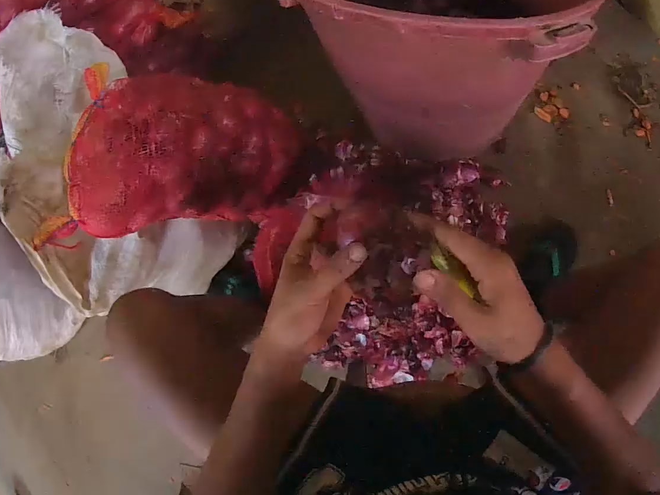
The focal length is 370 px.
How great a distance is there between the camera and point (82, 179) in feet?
1.33

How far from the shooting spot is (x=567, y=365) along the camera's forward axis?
0.797ft

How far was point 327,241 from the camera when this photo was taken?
32.5 centimetres

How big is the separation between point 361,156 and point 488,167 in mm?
304

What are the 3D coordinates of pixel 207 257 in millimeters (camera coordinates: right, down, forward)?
(-287, 18, 821)

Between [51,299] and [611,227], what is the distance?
5.345 feet

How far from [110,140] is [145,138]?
0.181ft

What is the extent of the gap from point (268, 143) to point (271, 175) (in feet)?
0.20

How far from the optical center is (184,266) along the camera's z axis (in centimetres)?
75.9

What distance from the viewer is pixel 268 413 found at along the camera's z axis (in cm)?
30.9

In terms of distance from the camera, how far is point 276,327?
31.3cm

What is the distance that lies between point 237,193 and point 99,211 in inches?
9.64

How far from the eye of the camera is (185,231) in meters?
0.72

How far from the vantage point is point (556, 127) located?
0.78 metres

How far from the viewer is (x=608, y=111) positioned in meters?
0.76

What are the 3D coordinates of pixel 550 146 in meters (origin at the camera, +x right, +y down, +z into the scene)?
(0.544, -0.275, 0.775)

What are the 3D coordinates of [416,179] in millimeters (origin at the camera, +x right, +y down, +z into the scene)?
(179, -146, 749)
